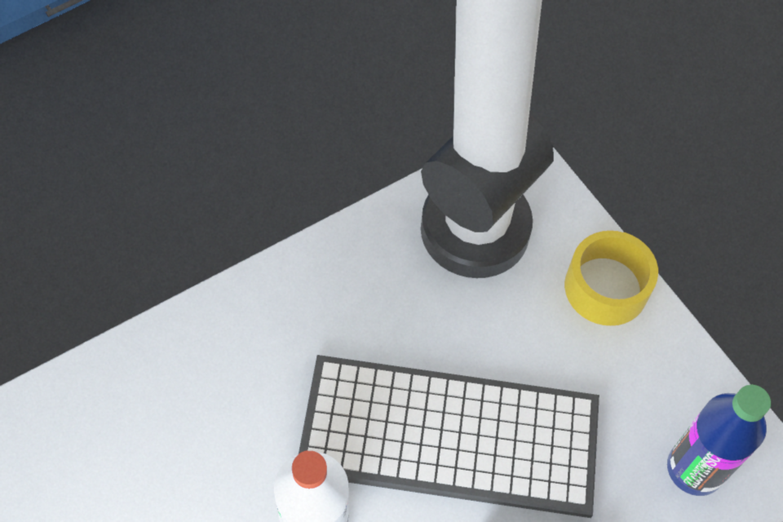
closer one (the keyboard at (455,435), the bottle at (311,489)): The bottle
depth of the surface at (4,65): 2.186 m
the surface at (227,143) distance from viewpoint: 2.116 m
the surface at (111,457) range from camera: 1.133 m
